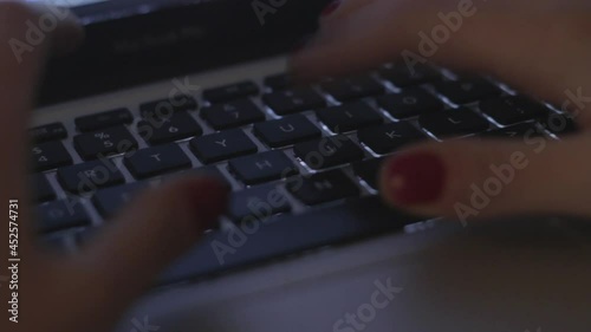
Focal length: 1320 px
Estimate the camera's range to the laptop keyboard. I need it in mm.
372mm
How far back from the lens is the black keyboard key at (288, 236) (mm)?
345mm
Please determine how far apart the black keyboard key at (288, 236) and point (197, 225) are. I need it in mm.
38mm
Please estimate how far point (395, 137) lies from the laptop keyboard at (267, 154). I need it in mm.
39mm
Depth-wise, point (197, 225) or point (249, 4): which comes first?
Point (197, 225)
